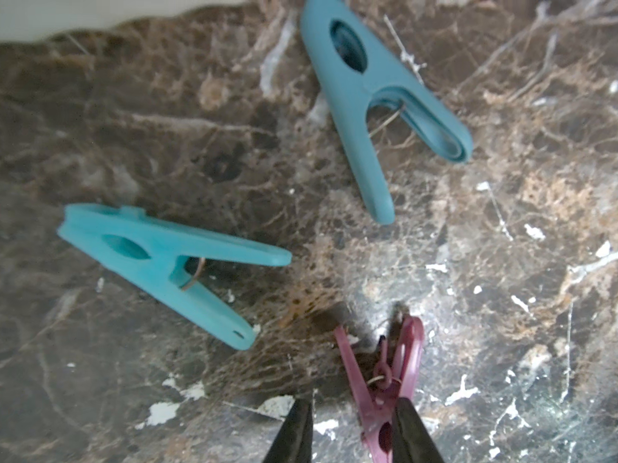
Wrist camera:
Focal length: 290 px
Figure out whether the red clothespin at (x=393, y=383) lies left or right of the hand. Pretty sure it's right.
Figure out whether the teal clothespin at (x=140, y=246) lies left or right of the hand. Pretty sure it's left.
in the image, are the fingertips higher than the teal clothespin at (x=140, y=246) No.
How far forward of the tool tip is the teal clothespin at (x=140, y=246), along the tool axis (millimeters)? Roughly 7 mm ahead of the tips.
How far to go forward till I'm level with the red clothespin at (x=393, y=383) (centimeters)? Roughly 0.9 cm ahead of the tips.
